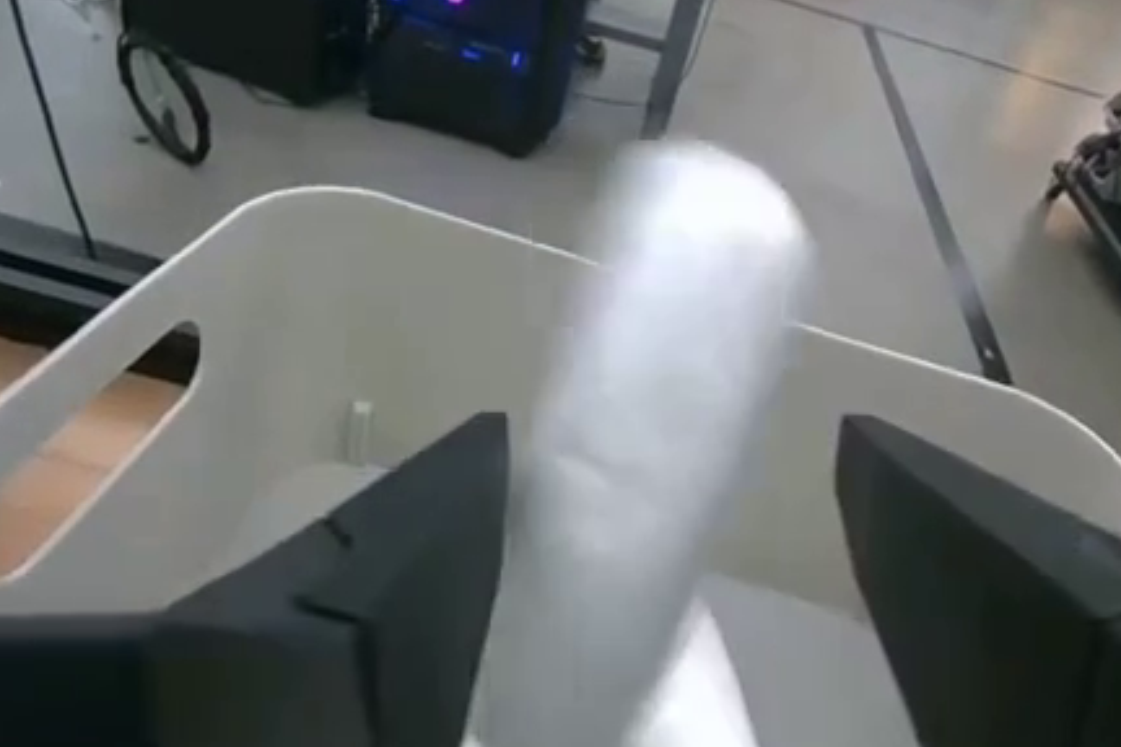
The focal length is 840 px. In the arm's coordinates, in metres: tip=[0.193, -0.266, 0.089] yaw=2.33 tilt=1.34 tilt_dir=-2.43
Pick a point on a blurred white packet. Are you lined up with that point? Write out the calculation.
Blurred white packet: pixel (655, 426)
Going straight down, the gripper lands at: (688, 441)
Error right in the image ≈ -0.005 m
Error up in the image ≈ 0.001 m
Image right, in the arm's axes = (cos(yaw), sin(yaw)) = (cos(2.33), sin(2.33)) = (-0.688, 0.725)
Image up, in the arm's axes = (-sin(yaw), cos(yaw)) = (-0.725, -0.688)
Move = error right × image right + error up × image up = -0.005 × (-0.688, 0.725) + 0.001 × (-0.725, -0.688) = (0.003, -0.004) m
New position = tip + move = (0.193, -0.266) + (0.003, -0.004) = (0.196, -0.270) m
Distance to move = √(0.003² + (-0.004)²) = 0.005 m
Lined up (within 0.02 m)? 0.005 < 0.02, so yes
